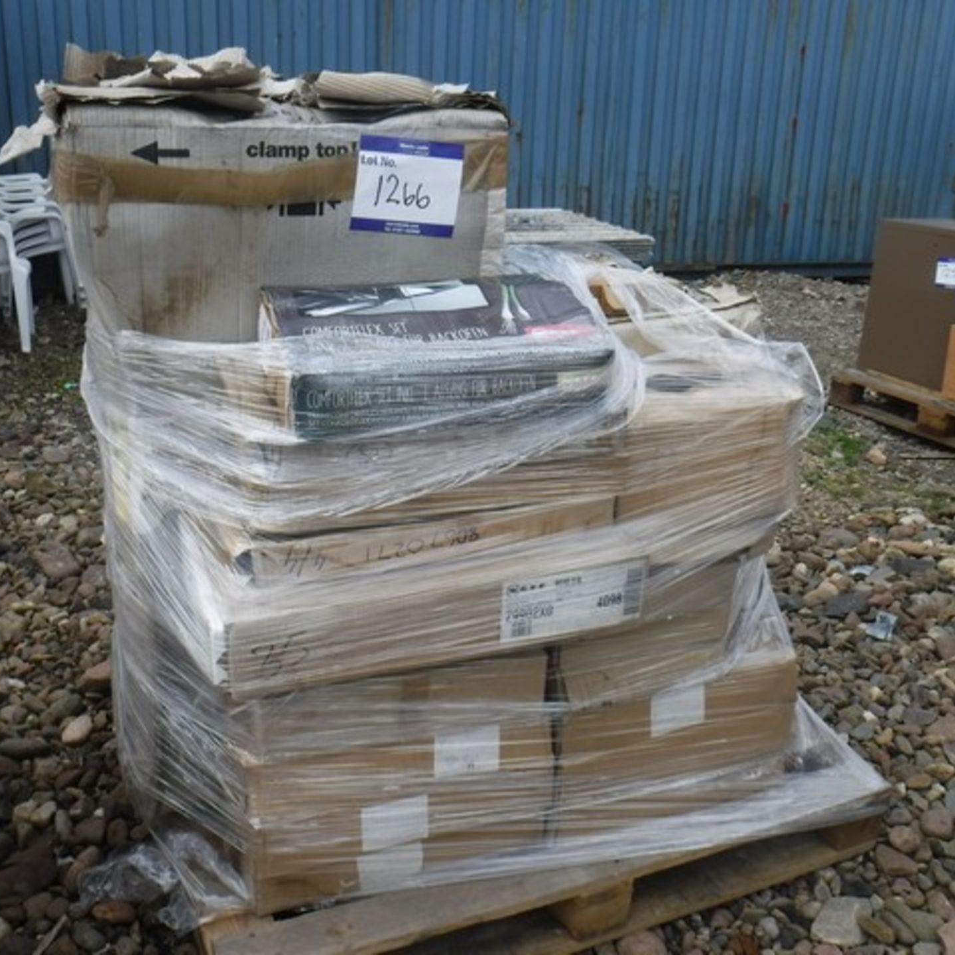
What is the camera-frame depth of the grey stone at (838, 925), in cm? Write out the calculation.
Edge pixels: (816, 914), (871, 914)
True size across the line of sight: about 10.9 cm
Apparent size = 871 - 816 = 55 px
Focal length: about 1130 px
Distance = focal length * true size / apparent size = 1130 * 10.9 / 55 = 223.9 cm
